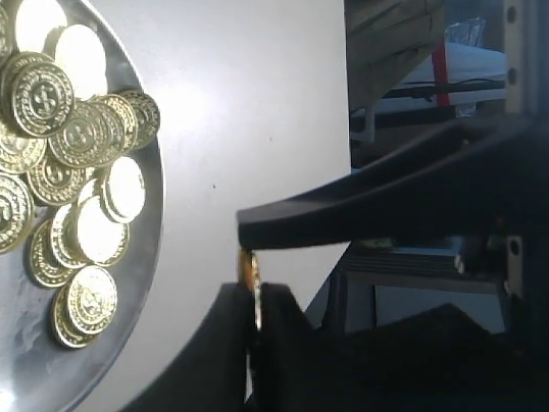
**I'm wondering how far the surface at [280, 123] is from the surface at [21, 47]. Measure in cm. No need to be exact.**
About 35 centimetres.

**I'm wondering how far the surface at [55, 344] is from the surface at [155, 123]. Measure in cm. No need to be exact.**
About 13 centimetres.

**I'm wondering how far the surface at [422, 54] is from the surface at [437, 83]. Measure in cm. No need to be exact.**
About 68 centimetres.

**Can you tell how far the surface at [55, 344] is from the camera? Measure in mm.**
Looks like 241 millimetres.

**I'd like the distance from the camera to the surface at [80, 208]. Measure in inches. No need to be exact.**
I'd say 10 inches.

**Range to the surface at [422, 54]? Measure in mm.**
It's roughly 1492 millimetres from the lens.

